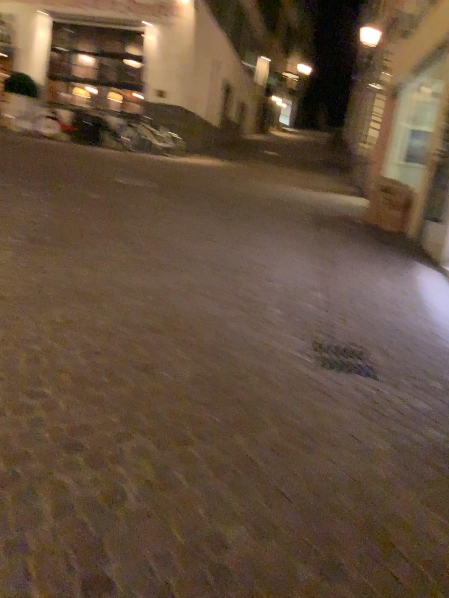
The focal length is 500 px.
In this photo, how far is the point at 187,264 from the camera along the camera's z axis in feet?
15.2

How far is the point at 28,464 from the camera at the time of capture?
181cm

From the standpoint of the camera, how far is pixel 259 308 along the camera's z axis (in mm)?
3893

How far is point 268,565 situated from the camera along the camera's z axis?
1.54 metres

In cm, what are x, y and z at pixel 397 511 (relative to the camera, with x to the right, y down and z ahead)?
(66, 83, 188)

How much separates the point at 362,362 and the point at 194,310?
1.23 m

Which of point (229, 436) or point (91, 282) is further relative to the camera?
point (91, 282)

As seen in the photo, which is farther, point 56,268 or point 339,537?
point 56,268

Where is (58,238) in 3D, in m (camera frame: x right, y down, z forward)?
(-1.56, -0.51, 4.68)

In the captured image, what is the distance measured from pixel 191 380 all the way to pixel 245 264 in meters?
2.50

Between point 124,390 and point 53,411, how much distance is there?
366mm

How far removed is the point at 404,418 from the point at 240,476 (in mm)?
1089

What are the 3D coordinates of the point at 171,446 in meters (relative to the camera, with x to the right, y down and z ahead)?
(-0.22, 0.63, 2.04)

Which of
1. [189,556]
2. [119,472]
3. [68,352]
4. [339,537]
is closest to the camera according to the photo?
[189,556]

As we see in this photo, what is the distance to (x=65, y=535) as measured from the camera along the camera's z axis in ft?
5.01

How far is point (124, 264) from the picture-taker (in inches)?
170

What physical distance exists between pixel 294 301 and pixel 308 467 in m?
2.26

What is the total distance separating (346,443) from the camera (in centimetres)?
226

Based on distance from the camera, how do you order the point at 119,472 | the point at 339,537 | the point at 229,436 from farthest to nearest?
the point at 229,436 > the point at 119,472 > the point at 339,537

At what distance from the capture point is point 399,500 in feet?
6.37

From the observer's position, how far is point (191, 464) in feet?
6.37

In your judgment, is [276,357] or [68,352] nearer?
[68,352]

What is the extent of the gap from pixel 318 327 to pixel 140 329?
4.50 ft
